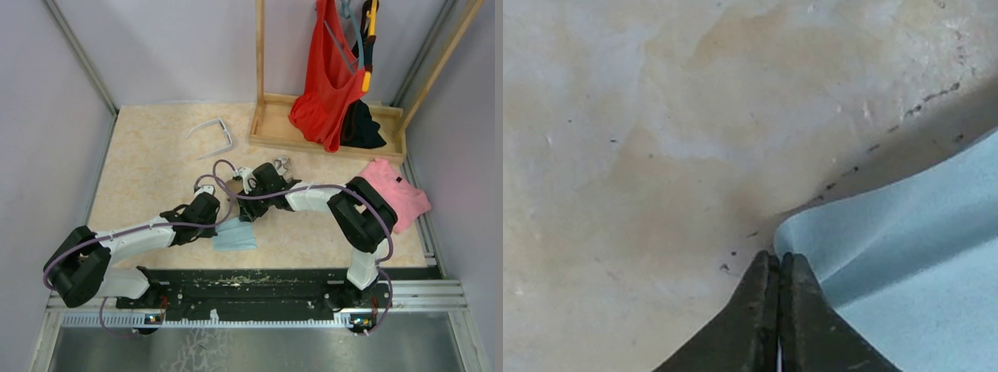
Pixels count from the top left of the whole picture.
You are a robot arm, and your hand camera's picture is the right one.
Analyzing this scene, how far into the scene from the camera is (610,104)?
0.14m

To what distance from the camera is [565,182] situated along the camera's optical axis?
5.61 inches

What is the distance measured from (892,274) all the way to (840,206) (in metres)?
0.02

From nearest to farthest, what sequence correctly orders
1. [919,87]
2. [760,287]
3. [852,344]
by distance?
1. [852,344]
2. [760,287]
3. [919,87]

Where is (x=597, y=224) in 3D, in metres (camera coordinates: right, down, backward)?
(-0.034, 0.008, -0.146)

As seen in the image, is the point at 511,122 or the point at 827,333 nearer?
the point at 827,333

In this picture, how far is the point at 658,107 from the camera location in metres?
0.14

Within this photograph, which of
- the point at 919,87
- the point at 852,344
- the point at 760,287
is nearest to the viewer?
the point at 852,344

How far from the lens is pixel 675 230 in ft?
0.48

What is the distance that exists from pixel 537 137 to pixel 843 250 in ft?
0.24

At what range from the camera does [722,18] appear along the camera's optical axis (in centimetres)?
13.5

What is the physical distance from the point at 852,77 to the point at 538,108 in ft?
0.22

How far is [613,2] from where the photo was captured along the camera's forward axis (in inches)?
5.22

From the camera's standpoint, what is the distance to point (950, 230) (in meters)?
0.15

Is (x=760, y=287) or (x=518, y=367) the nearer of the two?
(x=760, y=287)

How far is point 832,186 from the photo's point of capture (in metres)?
0.15

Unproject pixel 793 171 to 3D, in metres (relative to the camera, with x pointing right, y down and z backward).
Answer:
(0.010, -0.003, -0.146)

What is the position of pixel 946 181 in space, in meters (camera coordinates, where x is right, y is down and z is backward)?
(0.045, -0.001, -0.149)

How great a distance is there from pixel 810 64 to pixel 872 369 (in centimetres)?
7.5

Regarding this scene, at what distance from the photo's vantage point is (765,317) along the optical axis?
0.10 metres

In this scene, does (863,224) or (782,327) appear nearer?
(782,327)

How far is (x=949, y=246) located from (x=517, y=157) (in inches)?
3.93
